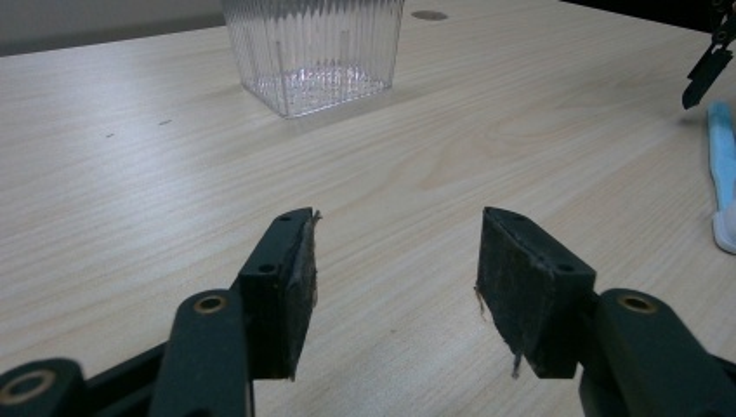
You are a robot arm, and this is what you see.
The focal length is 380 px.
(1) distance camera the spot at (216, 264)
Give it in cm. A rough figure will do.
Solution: About 16 cm.
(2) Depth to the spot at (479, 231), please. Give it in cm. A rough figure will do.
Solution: About 19 cm.
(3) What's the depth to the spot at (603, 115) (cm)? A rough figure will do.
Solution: About 29 cm.
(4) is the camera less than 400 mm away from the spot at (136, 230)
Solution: Yes.
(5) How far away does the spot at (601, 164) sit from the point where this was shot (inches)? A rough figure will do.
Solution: About 9 in.
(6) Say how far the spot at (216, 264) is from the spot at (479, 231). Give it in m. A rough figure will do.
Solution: About 0.12 m.
